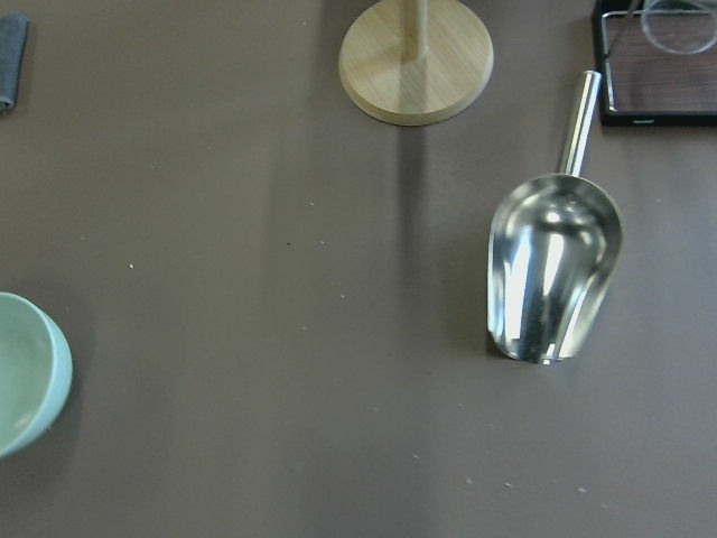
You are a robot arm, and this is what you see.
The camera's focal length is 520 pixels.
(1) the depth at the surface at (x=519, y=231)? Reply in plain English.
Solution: Its depth is about 43.4 cm.
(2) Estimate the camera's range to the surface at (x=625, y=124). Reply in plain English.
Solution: The camera is 50.0 cm from the surface at (x=625, y=124).
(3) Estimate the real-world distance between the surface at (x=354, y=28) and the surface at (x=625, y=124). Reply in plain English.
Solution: It's about 28.7 cm.
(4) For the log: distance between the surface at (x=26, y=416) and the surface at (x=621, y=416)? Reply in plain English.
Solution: The distance is about 48.9 cm.
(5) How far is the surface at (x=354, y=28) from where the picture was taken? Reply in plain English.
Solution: Somewhere near 53.7 cm.
